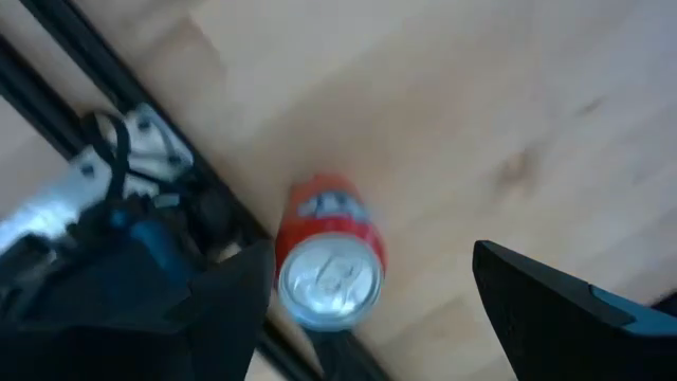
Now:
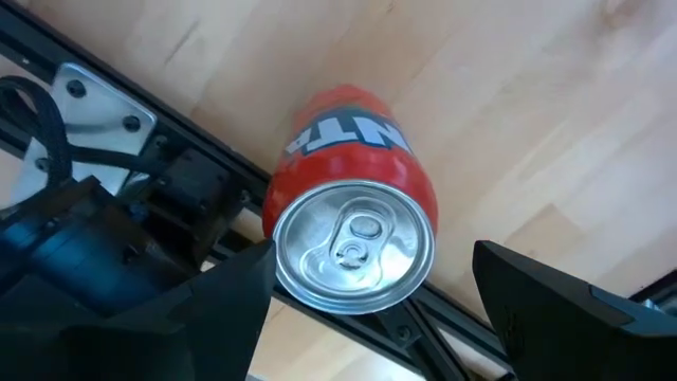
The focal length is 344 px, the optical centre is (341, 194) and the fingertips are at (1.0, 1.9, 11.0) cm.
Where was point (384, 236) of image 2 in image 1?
[353, 276]
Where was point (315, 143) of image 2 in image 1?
[320, 210]
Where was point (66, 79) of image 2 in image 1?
[138, 116]
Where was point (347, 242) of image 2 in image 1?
[328, 277]
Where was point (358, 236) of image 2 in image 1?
[336, 273]
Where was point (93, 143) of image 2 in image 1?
[141, 167]
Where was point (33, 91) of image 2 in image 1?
[117, 124]
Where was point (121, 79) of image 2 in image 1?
[175, 127]
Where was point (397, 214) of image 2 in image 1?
[363, 263]
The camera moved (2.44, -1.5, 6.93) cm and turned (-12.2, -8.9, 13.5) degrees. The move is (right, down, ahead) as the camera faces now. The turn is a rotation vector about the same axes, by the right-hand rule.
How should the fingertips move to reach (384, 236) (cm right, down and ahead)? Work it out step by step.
Match in image 1: (353, 276)
Lens distortion: small
Corrected for the turn = (353, 276) rotated by (12.2, 8.9, -13.5) degrees = (416, 191)
Parallax in y = 191 − 236 = -45 px
Pixels from centre = 191 − 194 = -3 px
Depth = (focal length × move down − pixels from centre × move ahead) / parallax = (344 × (-1.5) − (-3) × 6.93) / (-45) = (-516 − (-20.79)) / (-45) = -495.21 / (-45) = 11.0 cm
Right of the camera = (x − centre x) × depth / focal length = (384 − 341) × 11.0 / 344 = 1.4 cm
Down from the camera = (y − centre y) × depth / focal length = (236 − 194) × 11.0 / 344 = 1.3 cm
Offset = (right, down, depth) − fingertips = (1.4, 1.3, 11.0) − (1.0, 1.9, 11.0) = (0.4, -0.6, 0.0) cm
Would the fingertips close on that exact spot? yes
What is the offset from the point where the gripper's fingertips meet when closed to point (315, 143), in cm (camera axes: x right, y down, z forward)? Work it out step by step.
Match in image 1: (320, 210)
Lens distortion: small
Corrected for the turn = (320, 210) rotated by (12.2, 8.9, -13.5) degrees = (369, 135)
Parallax in x = 369 − 315 = 54 px
Pixels from centre = 369 − 341 = 28 px
Depth = (focal length × move right − pixels from centre × move ahead) / parallax = (344 × 2.44 − 28 × 6.93) / 54 = (839.36 − 194.04) / 54 = 645.32 / 54 = 12.0 cm
Right of the camera = (x − centre x) × depth / focal length = (315 − 341) × 12.0 / 344 = -0.9 cm
Down from the camera = (y − centre y) × depth / focal length = (143 − 194) × 12.0 / 344 = -1.8 cm
Offset = (right, down, depth) − fingertips = (-0.9, -1.8, 12.0) − (1.0, 1.9, 11.0) = (-1.9, -3.7, 1.0) cm
Would the fingertips close on that exact spot? no
